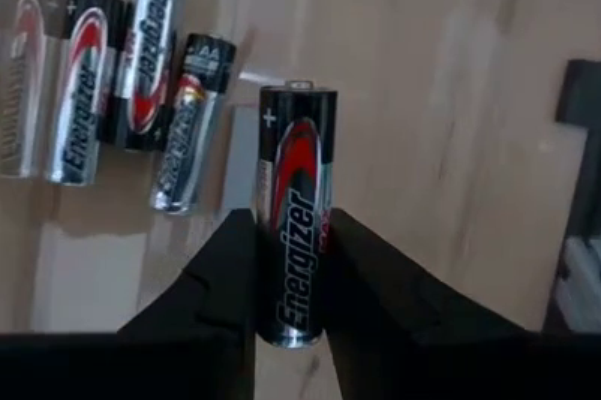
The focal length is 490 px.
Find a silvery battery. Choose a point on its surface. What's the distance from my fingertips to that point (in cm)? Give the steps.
Where the fingertips would meet: pixel (285, 233), depth: about 11.0 cm
Silvery battery: pixel (95, 26), depth: about 12.1 cm
Forward = object depth - fingertip depth = 12.1 - 11.0 = 1.1 cm
Right of the fingertips: about -4.6 cm
Down from the fingertips: about -4.9 cm
Total distance = sqrt(forward^2 + right^2 + down^2) = sqrt(1.1^2 + (-4.6)^2 + (-4.9)^2) = 6.8 cm
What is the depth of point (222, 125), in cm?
14.7
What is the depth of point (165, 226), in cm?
14.6
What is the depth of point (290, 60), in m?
0.152
